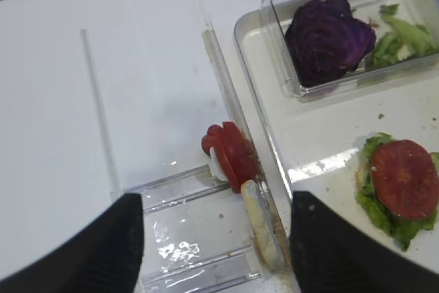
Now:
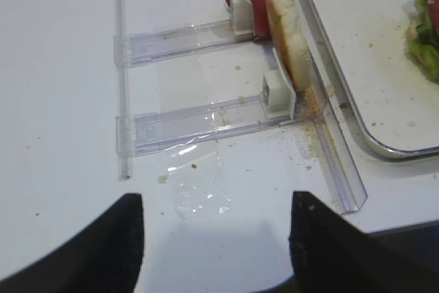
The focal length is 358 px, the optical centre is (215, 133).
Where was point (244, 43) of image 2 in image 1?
[223, 190]
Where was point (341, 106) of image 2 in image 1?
hidden
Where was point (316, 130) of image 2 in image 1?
[289, 279]
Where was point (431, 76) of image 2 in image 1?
[375, 224]
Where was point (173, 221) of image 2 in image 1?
out of view
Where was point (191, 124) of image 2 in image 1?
[190, 279]
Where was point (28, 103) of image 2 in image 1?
hidden
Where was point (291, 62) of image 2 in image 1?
[266, 262]
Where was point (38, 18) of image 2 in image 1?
[35, 170]
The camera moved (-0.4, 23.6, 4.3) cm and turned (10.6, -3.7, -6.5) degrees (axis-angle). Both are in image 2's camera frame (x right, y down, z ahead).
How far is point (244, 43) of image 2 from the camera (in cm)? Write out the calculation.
Match in image 1: (223, 190)
Lens distortion: small
With the camera's turn undone = (223, 190) rotated by (-10.6, 3.7, 6.5) degrees = (236, 263)
Disparity in y = 263 − 43 = 220 px
Pixels from centre = 263 − 133 = 130 px
Depth = (focal length × move down − pixels from centre × move ahead) / disparity = (358 × 23.6 − 130 × 4.3) / 220 = (8448.8 − 559) / 220 = 7889.8 / 220 = 35.9 cm
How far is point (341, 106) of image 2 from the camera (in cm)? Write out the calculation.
Match in image 1: hidden, so can't triangulate
Depth ≈ 31.3 cm
